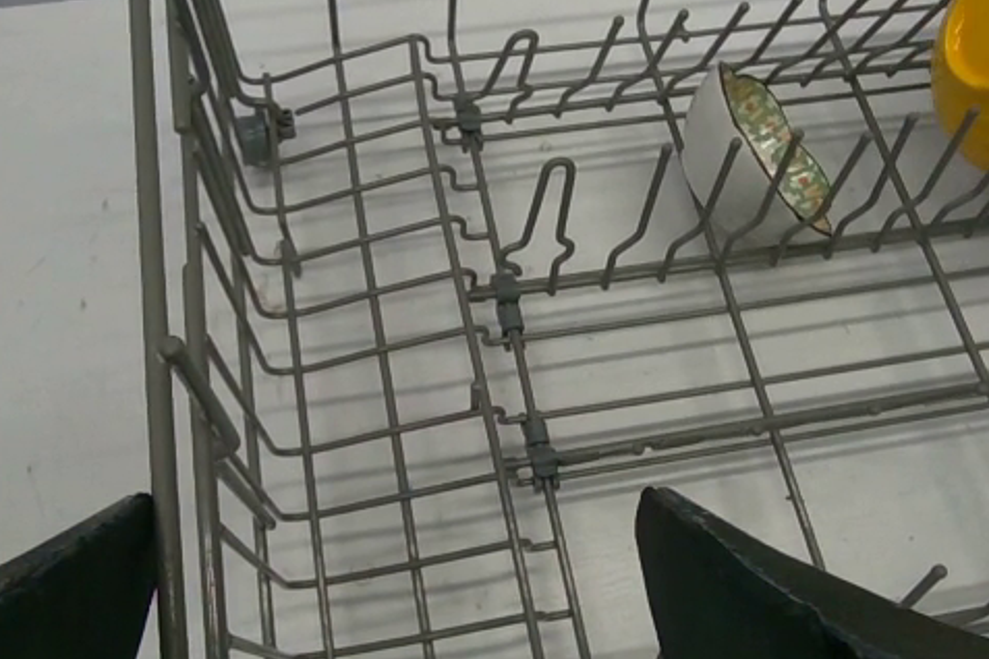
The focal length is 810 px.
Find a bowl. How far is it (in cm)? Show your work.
Position in the image: (726, 100)
Edge pixels: (700, 197), (793, 136)
Apparent size = √((793 - 700)² + (197 - 136)²) = 111 px
Actual size ≈ 5.0 cm
Distance = focal length · actual size / apparent size = 810 · 5.0 / 111 = 36.5 cm
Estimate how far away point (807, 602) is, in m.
0.091
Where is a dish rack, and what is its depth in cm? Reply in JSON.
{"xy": [467, 318], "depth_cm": 37.9}
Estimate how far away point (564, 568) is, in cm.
35.0
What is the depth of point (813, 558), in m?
0.355
